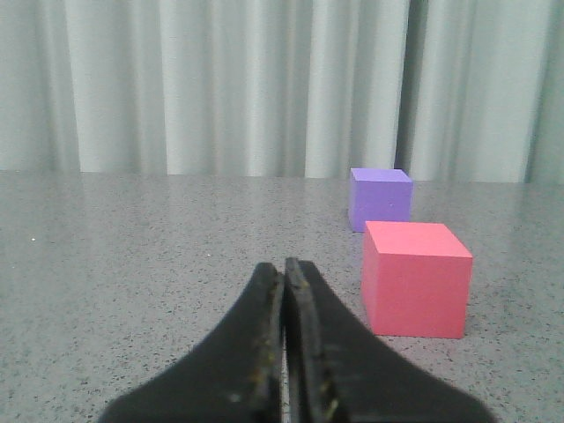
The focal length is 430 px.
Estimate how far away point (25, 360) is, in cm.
26.4
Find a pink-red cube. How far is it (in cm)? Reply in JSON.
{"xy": [416, 263], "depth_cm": 27.9}
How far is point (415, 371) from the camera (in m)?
0.07
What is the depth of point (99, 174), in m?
0.72
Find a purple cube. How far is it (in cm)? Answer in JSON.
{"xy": [381, 191], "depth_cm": 46.7}
